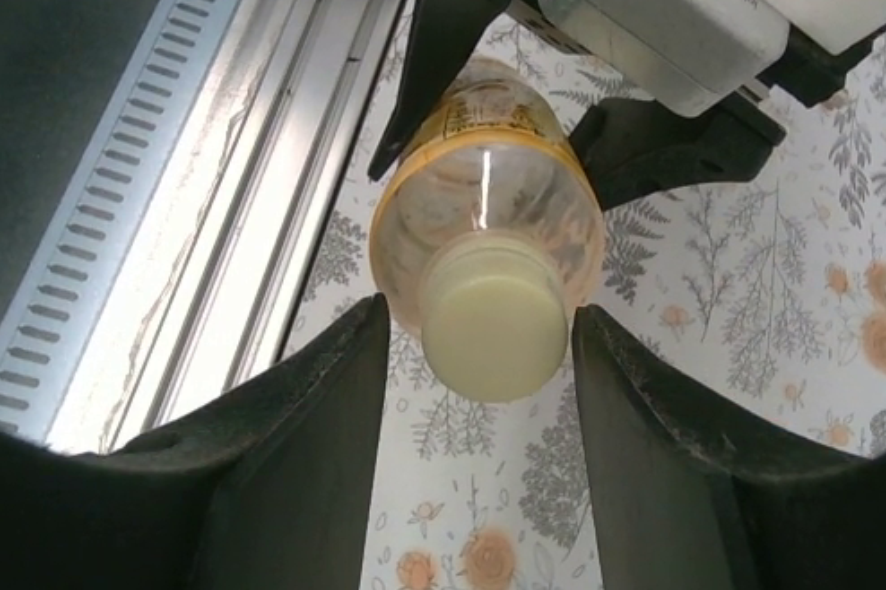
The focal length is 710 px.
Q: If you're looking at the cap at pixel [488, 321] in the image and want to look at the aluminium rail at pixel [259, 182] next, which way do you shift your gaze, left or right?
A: Left
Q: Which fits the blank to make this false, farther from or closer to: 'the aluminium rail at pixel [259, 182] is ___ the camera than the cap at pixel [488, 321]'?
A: Closer to
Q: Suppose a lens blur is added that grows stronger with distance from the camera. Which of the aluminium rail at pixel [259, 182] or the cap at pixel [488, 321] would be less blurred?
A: The cap
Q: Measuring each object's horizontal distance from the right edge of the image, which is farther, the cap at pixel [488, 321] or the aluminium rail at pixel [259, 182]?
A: The aluminium rail
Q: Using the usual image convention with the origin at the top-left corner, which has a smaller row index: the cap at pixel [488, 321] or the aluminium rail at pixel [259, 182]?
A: The aluminium rail
